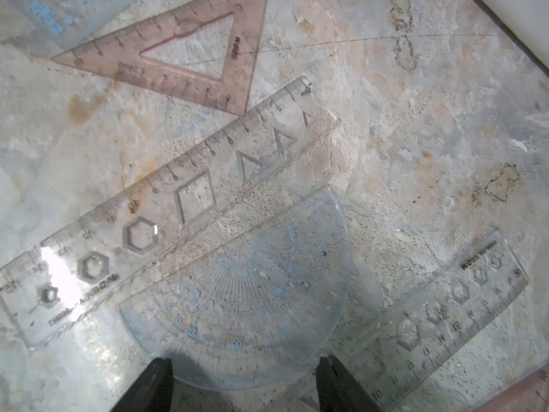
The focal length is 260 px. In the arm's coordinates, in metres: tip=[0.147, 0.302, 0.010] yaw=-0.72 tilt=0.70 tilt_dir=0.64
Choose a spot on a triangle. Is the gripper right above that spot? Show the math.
Triangle: pixel (111, 56)
Going straight down, the gripper lands at: (238, 364)
Error right in the picture: about -0.061 m
Error up in the picture: about 0.125 m
Picture right, in the arm's axes = (cos(yaw), sin(yaw)) = (cos(-0.72), sin(-0.72)) = (0.752, -0.659)
Picture up, in the arm's axes = (-sin(yaw), cos(yaw)) = (0.659, 0.752)
Move = error right * picture right + error up * picture up = -0.061 * (0.752, -0.659) + 0.125 * (0.659, 0.752) = (0.037, 0.134) m
Goal = tip + move = (0.147, 0.302) + (0.037, 0.134) = (0.184, 0.436) m
Distance to move = sqrt(0.037^2 + 0.134^2) = 0.139 m
Lined up (within 0.02 m)? 0.139 >= 0.02, so no
